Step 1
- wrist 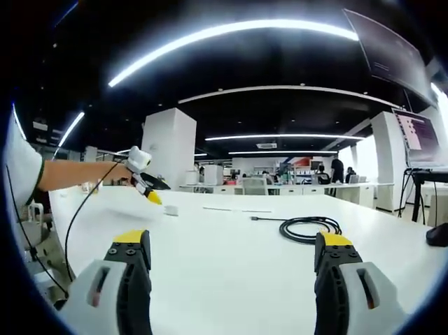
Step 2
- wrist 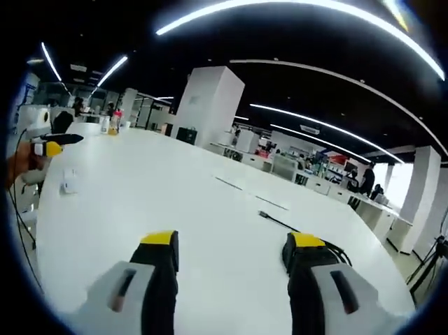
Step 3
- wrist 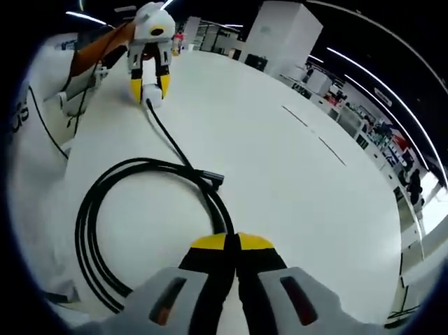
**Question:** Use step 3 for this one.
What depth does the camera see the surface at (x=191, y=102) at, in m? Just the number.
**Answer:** 0.29

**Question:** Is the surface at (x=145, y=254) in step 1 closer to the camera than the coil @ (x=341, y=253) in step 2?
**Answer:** Yes.

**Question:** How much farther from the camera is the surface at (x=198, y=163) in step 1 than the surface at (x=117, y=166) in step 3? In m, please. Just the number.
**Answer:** 5.63

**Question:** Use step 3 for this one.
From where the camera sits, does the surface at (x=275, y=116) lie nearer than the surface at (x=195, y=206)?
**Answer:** No.

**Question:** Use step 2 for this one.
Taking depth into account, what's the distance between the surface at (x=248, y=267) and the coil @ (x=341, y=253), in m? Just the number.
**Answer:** 0.22

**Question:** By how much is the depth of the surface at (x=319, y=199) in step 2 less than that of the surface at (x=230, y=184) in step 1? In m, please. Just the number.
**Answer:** 2.54

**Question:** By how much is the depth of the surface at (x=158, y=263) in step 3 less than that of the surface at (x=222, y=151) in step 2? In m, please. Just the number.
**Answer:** 3.18

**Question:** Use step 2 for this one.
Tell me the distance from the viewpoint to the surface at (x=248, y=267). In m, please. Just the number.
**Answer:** 0.18

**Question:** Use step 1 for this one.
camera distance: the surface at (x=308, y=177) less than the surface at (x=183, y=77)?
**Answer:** No.

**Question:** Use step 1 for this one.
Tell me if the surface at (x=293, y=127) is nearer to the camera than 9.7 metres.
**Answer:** Yes.

